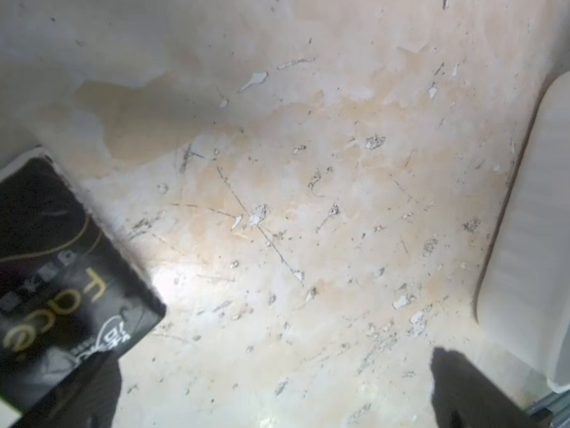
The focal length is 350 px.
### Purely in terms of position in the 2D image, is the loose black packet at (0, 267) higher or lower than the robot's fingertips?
Higher.

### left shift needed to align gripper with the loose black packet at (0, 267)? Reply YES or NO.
YES.

